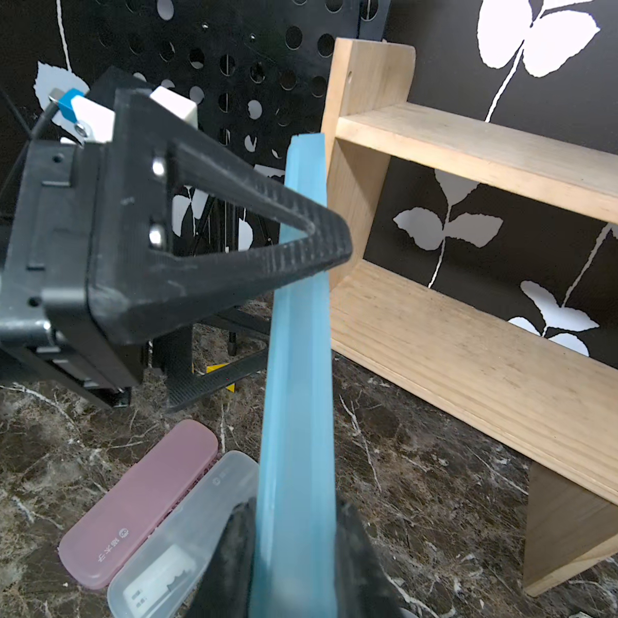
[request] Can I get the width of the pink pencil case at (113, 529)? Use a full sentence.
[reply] From the image, the width of the pink pencil case at (113, 529) is estimated at 77 millimeters.
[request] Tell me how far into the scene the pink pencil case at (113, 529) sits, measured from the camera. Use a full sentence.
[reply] The distance between the lens and the pink pencil case at (113, 529) is 429 millimeters.
